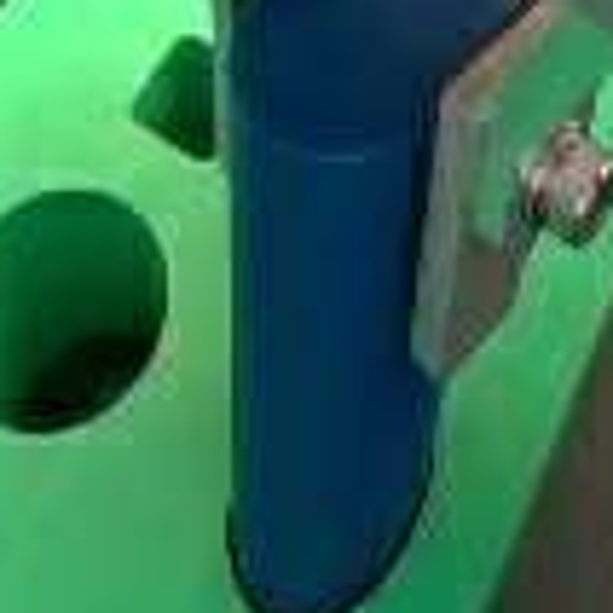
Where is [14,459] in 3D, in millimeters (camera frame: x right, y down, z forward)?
(-64, 25, 196)

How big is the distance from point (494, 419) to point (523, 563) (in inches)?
2.03

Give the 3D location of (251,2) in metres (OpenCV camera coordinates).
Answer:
(-0.008, -0.033, 0.134)

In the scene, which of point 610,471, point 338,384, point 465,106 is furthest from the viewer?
point 610,471

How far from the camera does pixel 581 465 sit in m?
0.246

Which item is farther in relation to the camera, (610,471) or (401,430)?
(610,471)

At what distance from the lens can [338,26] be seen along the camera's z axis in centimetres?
13.1

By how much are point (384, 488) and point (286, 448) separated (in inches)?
0.82

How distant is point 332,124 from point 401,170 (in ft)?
0.033

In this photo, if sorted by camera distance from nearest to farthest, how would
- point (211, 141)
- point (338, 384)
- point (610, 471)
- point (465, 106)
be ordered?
point (465, 106)
point (338, 384)
point (610, 471)
point (211, 141)

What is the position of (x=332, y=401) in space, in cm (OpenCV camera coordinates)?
(0.4, 1.1, 14.2)

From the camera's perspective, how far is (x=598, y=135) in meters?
0.231

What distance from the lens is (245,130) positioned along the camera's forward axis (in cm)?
12.2

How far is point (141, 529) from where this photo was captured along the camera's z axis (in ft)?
0.617

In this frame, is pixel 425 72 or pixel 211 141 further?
pixel 211 141

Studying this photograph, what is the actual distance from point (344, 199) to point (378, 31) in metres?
0.023

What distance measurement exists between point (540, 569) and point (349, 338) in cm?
12.3

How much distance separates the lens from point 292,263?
12.7 centimetres

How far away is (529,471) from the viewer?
0.191m

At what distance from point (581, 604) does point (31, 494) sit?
138 millimetres

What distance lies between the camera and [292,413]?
0.145 metres

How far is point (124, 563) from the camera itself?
185 mm

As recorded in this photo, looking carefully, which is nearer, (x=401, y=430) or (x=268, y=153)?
(x=268, y=153)
